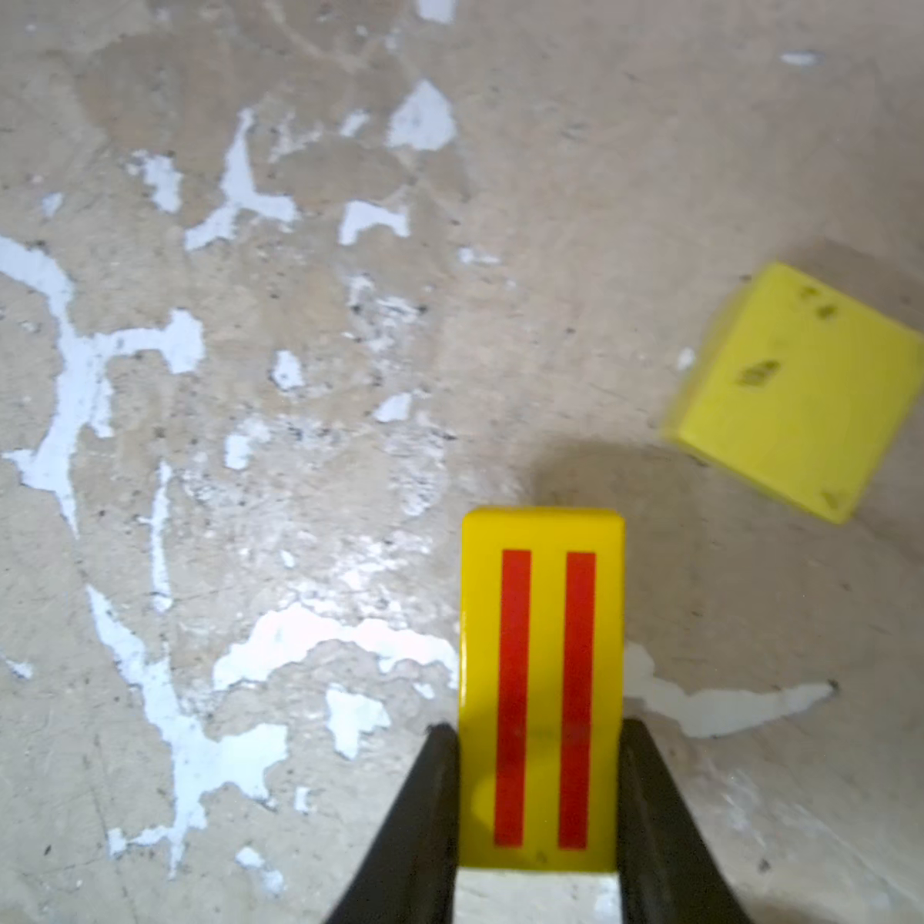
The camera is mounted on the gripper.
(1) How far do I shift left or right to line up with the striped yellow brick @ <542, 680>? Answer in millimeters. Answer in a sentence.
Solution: The TCP must translate sideways to align with the striped yellow brick @ <542, 680>, by 3 mm right.
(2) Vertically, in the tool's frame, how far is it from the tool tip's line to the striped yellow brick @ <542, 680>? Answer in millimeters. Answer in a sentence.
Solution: The up/down move of the end effector in its own frame that lines it up with the striped yellow brick @ <542, 680> is 18 mm up.
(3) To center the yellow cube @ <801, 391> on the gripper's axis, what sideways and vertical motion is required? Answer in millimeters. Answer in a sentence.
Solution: To center the yellow cube @ <801, 391> on the tool axis, the gripper moves 44 mm right and 60 mm up.
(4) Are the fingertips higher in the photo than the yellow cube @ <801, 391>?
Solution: No.
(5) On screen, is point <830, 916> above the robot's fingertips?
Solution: No.
